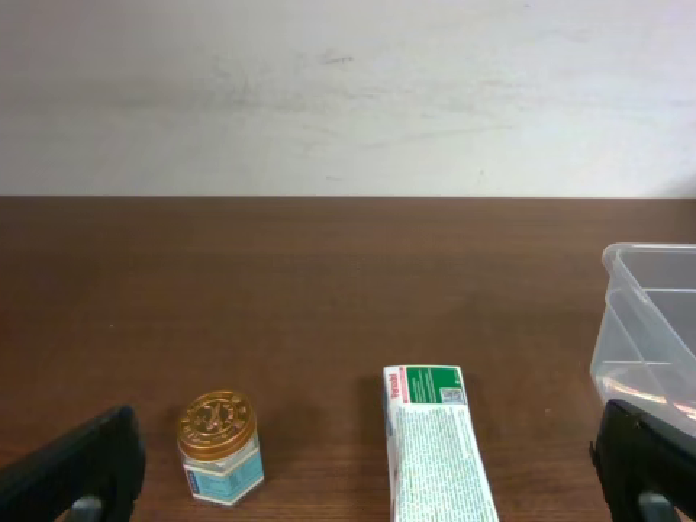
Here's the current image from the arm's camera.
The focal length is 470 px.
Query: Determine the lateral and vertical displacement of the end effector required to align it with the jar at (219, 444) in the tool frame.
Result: Move the gripper 0.077 meters left and 0.115 meters down.
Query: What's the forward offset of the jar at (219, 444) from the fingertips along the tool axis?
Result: About 0.102 meters along the axis.
